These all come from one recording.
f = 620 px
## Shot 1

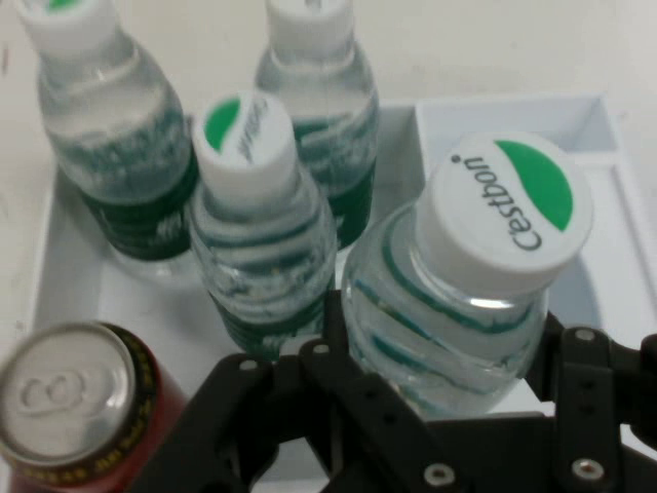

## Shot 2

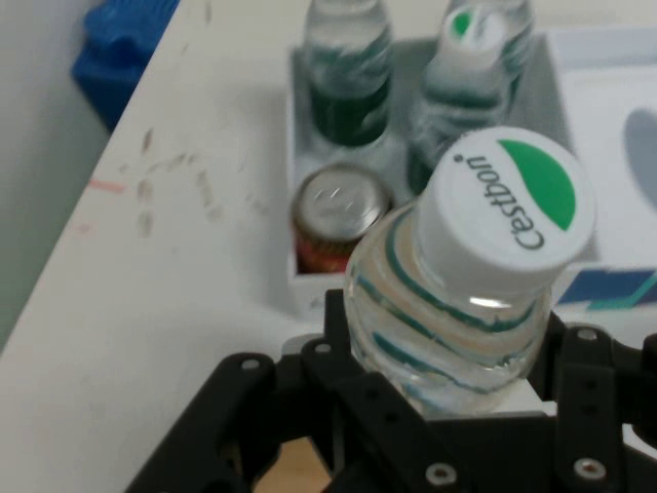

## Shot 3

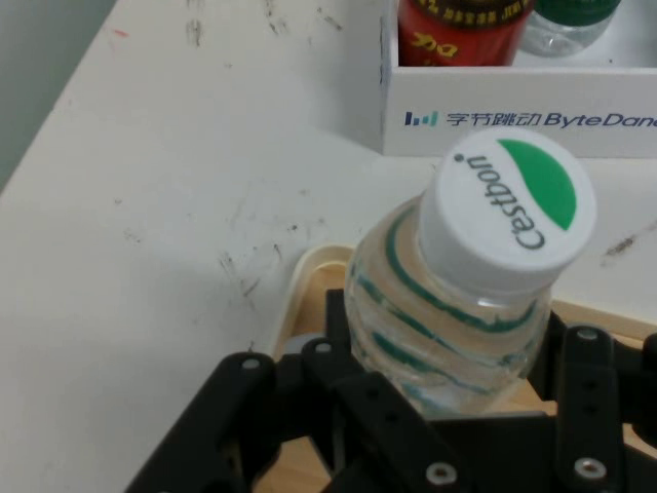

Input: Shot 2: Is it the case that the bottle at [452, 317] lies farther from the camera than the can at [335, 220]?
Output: No
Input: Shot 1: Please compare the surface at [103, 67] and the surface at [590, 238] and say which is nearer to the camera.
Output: surface at [103, 67]
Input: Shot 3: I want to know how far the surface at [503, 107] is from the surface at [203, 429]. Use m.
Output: 0.262
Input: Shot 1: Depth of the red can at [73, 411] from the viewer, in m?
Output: 0.227
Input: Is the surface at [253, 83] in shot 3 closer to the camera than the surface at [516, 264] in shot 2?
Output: No
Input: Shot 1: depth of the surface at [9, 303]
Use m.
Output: 0.369
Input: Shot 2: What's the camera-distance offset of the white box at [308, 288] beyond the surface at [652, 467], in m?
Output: 0.288
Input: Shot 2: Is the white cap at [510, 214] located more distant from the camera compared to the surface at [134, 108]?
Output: No
